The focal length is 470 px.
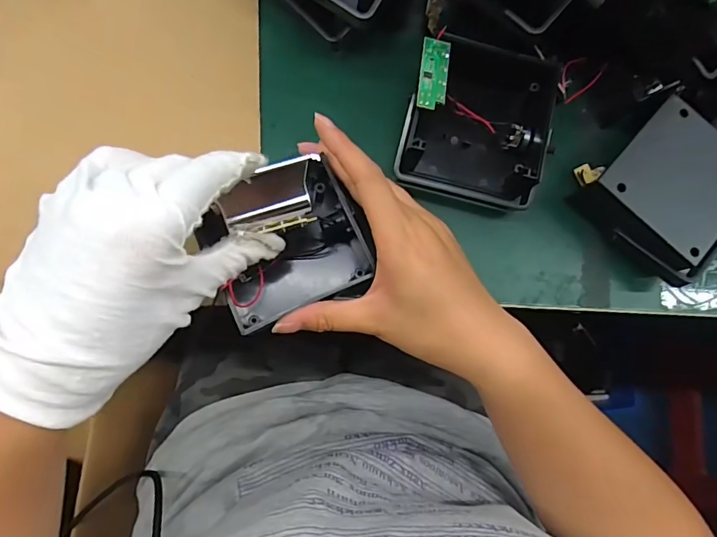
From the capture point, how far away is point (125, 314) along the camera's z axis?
0.189 metres

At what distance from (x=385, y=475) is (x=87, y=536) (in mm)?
332

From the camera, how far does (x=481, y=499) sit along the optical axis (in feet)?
1.166

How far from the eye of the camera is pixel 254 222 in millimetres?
249

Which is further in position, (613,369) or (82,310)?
(613,369)

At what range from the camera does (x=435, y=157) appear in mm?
322

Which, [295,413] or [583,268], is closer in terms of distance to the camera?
[583,268]

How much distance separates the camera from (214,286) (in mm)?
230

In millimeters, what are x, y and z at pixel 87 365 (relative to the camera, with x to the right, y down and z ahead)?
(-111, 40, 191)

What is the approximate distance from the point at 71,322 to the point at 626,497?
1.039ft

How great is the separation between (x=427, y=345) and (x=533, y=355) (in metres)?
0.074

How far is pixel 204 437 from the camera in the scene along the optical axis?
1.369ft

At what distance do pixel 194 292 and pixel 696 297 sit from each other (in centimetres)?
32.8

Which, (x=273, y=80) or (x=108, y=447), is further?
(x=108, y=447)

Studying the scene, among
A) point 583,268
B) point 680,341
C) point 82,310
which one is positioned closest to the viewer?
point 82,310

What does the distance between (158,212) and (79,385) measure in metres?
0.080

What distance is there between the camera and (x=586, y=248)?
12.64 inches

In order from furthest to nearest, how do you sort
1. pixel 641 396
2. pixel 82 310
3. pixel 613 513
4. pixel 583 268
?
pixel 641 396 > pixel 583 268 > pixel 613 513 > pixel 82 310

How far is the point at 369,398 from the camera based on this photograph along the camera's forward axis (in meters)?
0.430

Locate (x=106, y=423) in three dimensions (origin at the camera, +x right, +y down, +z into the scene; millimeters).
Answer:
(-259, 160, 479)

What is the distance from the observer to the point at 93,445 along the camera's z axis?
18.58 inches

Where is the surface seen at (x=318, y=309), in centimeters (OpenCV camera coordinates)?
(-2.2, 2.3, 26.0)

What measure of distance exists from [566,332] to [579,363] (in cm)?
8.1
